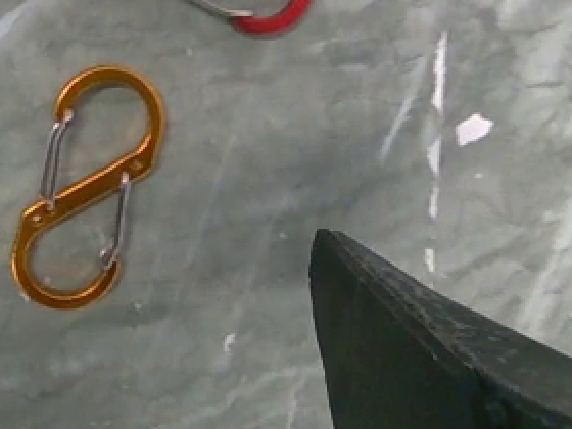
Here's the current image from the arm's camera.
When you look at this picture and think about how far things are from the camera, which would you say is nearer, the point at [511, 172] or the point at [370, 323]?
The point at [370, 323]

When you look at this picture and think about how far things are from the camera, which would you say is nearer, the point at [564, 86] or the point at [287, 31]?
The point at [287, 31]

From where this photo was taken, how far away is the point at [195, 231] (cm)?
17.3 cm

